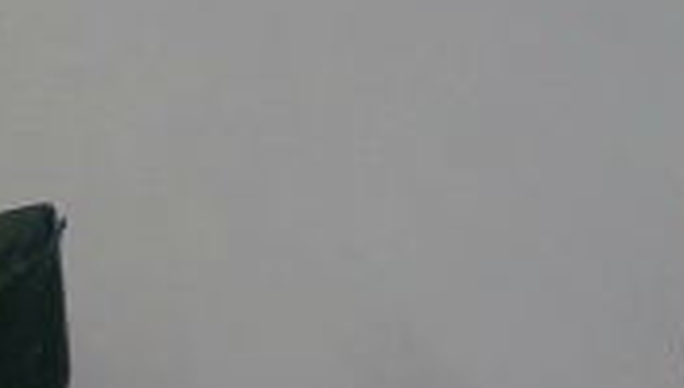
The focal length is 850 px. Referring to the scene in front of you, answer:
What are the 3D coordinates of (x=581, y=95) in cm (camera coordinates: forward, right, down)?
(28.5, 7.9, -3.3)

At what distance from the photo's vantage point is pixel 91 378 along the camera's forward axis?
159 mm

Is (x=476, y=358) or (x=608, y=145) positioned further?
(x=608, y=145)

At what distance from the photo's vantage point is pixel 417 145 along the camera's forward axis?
23.9 cm

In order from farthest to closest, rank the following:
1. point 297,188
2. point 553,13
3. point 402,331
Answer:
point 553,13
point 297,188
point 402,331

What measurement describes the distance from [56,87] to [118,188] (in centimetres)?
3.8

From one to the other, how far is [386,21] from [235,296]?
0.435 feet

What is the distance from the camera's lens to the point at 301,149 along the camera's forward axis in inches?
8.81

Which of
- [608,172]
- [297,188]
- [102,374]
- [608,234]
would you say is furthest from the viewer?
[608,172]

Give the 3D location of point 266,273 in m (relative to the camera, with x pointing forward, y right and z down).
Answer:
(0.190, -0.017, 0.018)

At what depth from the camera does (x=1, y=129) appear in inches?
7.74

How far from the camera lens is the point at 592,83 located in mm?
293

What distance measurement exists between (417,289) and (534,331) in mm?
30

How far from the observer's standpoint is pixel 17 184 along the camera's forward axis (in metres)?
0.187

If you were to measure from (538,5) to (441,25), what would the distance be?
2.03 inches

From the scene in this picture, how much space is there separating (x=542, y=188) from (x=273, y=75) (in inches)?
3.26

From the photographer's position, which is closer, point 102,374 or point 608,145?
point 102,374

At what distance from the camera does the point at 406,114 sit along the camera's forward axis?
0.812ft

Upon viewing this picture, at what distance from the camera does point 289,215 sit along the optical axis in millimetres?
205

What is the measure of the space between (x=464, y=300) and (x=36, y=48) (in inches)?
5.06

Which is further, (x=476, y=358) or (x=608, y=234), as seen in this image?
(x=608, y=234)

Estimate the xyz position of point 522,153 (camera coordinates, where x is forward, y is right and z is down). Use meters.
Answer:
(0.251, 0.053, -0.012)

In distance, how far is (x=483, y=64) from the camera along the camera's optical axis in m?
0.281
